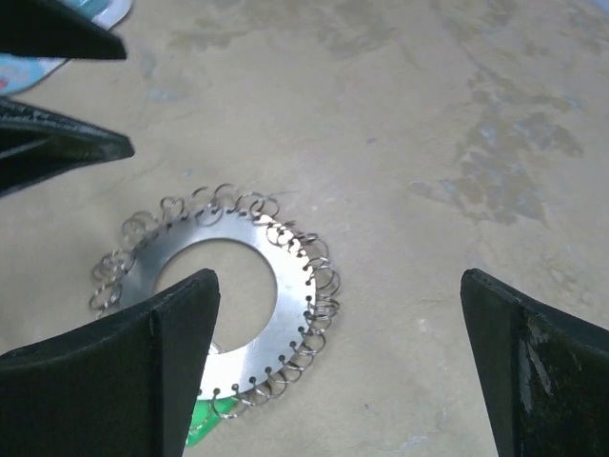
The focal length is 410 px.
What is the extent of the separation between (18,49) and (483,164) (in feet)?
1.070

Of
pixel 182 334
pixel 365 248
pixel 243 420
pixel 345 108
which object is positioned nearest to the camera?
pixel 182 334

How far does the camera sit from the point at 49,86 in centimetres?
38.1

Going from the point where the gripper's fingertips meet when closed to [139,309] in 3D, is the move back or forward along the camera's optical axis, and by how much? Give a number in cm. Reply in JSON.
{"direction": "back", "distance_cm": 4.2}

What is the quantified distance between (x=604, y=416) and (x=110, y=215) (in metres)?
0.332

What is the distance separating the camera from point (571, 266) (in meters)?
0.307

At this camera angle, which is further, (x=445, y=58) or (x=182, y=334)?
(x=445, y=58)

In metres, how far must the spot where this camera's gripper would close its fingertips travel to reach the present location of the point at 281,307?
0.152

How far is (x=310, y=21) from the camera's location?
41.8cm

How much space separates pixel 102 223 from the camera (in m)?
0.325

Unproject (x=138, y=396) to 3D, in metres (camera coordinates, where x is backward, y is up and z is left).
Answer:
(-0.094, -0.037, 0.037)

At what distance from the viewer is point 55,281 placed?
30.6cm

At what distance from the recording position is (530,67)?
396 millimetres

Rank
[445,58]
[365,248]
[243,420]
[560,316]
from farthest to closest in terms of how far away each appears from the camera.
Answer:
[445,58] > [365,248] > [243,420] > [560,316]

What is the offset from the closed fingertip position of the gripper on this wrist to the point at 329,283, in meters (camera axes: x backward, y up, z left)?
(-0.154, -0.022, -0.006)

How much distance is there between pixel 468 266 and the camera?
1.010ft

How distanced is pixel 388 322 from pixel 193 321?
0.193 meters

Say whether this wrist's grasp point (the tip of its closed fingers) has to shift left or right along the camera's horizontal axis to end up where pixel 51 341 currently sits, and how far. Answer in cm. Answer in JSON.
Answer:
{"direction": "left", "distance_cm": 6.3}

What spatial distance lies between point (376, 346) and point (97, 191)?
0.243 metres

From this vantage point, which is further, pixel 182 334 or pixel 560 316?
pixel 182 334

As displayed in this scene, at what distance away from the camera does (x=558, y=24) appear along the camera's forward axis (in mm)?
423

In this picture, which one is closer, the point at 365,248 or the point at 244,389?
the point at 244,389

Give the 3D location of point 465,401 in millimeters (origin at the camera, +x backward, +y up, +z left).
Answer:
(-267, -117, -109)

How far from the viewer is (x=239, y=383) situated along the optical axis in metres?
0.269

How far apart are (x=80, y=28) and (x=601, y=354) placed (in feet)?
0.824

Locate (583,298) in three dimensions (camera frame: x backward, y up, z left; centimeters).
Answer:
(-29.6, -5.4, -21.5)

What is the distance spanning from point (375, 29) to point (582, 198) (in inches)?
10.08
